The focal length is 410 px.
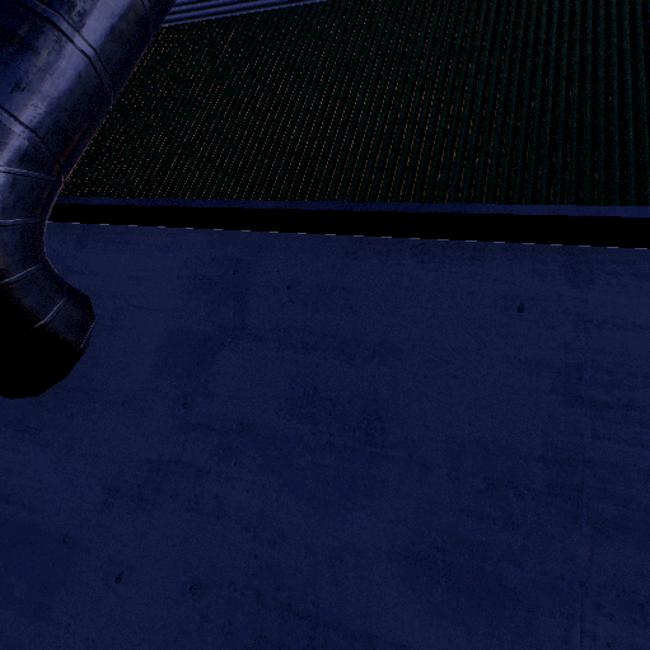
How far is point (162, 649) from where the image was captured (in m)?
2.15

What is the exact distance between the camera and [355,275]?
9.23 feet

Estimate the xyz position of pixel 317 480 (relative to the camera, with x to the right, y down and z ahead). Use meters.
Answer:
(-0.04, 0.88, 2.30)

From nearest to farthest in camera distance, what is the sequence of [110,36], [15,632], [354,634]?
[354,634]
[15,632]
[110,36]

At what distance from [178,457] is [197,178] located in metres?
2.45

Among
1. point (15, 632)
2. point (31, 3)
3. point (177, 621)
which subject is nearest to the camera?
point (177, 621)

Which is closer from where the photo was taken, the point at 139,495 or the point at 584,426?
the point at 584,426

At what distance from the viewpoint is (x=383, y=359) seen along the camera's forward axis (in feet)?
8.19

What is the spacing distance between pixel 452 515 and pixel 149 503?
5.89 ft

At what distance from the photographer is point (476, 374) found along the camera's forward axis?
230 cm

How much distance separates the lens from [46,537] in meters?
2.61

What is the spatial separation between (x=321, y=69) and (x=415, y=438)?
3.53m

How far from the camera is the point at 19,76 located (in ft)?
8.56

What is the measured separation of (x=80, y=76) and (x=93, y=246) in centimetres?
136

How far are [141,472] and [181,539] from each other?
521mm

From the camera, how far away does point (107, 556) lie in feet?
8.03

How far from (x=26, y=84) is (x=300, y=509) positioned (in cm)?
313

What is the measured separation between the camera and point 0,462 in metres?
2.97

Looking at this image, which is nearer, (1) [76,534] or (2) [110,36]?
(1) [76,534]

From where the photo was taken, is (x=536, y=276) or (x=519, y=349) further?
(x=536, y=276)

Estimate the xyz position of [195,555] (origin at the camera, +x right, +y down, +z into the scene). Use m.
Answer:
(-0.73, 1.30, 2.31)

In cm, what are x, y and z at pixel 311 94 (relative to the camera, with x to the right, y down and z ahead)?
(-12, -213, 379)

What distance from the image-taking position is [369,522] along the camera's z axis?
213cm
